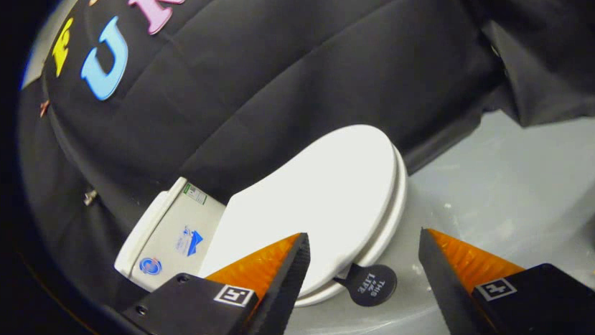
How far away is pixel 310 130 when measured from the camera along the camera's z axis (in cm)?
74.7

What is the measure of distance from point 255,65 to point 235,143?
0.291 metres

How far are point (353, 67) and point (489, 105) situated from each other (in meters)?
0.611

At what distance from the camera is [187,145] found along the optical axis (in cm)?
78.1

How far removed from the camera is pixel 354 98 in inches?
27.07

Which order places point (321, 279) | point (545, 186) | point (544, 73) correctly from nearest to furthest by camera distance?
1. point (321, 279)
2. point (545, 186)
3. point (544, 73)

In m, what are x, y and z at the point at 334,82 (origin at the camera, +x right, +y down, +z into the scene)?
(0.104, -0.294, 0.664)

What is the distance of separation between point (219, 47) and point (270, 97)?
0.838 feet

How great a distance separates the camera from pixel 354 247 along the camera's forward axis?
0.173m

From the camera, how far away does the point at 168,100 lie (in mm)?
701

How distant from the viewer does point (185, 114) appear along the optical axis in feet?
2.380

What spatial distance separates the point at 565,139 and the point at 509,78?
37.0 cm

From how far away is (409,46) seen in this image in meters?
0.585

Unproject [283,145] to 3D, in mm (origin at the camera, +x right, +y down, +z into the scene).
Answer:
(-46, -80, 777)

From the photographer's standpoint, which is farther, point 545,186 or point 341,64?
point 341,64

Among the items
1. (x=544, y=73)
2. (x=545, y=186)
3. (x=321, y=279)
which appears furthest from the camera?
(x=544, y=73)

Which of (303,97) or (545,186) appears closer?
(545,186)

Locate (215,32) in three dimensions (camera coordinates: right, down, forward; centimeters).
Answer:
(-29.0, -45.1, 58.8)

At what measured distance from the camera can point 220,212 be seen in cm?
53.8

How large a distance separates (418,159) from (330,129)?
35.1cm

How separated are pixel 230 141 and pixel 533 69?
3.603ft

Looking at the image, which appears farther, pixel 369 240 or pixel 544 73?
pixel 544 73

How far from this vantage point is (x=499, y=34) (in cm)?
44.2
